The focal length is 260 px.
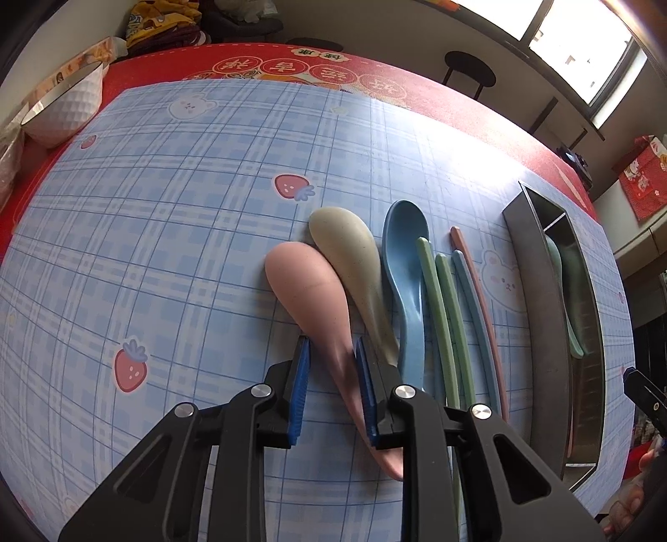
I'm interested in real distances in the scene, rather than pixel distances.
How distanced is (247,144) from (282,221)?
0.086m

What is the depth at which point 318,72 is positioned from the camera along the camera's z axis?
273 millimetres

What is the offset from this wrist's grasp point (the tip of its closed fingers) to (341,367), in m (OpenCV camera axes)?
(0.005, 0.008, -0.014)

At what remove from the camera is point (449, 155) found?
9.28 inches

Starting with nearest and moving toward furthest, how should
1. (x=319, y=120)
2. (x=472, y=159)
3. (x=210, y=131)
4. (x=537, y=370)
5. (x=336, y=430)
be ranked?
(x=336, y=430) < (x=537, y=370) < (x=210, y=131) < (x=319, y=120) < (x=472, y=159)

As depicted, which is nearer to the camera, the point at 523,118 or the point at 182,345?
the point at 182,345

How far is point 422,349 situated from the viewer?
120mm

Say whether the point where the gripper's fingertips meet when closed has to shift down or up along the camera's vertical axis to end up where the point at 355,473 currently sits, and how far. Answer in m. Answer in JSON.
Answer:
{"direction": "down", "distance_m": 0.068}

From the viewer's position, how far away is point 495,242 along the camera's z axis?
194mm

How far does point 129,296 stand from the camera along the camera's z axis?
0.118m

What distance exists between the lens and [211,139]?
0.591 ft

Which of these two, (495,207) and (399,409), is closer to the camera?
(399,409)

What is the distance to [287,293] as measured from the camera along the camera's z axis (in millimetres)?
127

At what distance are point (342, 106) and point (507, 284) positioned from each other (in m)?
0.241

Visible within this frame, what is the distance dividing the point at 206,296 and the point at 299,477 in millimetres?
109

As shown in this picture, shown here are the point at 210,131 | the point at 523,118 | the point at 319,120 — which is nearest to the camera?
the point at 210,131

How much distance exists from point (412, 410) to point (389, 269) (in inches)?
3.36

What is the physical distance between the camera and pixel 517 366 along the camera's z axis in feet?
0.487

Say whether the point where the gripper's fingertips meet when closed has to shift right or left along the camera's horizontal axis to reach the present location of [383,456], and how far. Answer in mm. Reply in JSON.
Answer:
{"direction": "right", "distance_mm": 25}

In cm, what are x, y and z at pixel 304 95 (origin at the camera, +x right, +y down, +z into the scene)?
(-3.0, -20.3, 23.3)

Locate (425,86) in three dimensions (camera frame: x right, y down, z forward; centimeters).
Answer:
(16.2, -32.7, 32.9)

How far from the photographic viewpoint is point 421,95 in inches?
11.91

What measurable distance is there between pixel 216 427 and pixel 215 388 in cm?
5.4

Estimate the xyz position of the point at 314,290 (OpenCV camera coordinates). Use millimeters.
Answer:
(-8, 7, 124)

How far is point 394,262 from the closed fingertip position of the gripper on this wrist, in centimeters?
5.8

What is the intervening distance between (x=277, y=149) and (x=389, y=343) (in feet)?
0.547

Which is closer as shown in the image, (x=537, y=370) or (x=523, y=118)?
(x=537, y=370)
